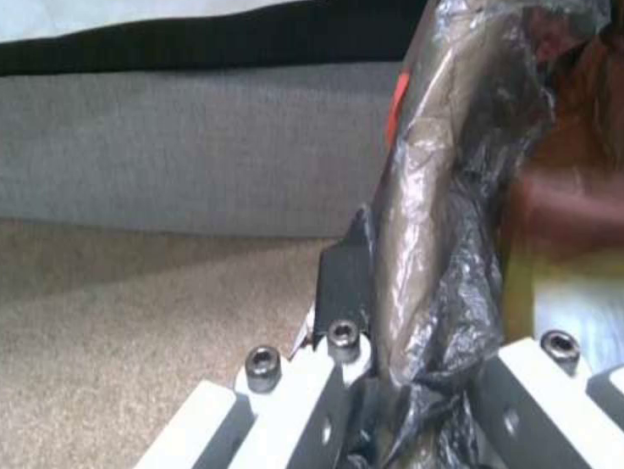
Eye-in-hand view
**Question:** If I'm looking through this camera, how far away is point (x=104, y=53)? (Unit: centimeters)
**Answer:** I'd estimate 37 centimeters.

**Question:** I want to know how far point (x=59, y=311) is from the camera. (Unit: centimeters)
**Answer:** Roughly 47 centimeters from the viewpoint.

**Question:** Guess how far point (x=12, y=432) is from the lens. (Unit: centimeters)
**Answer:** About 40 centimeters.

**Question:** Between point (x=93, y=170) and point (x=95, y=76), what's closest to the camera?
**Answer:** Point (x=95, y=76), by the look of it.

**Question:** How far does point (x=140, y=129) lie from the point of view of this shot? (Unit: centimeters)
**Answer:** It's 43 centimeters away.

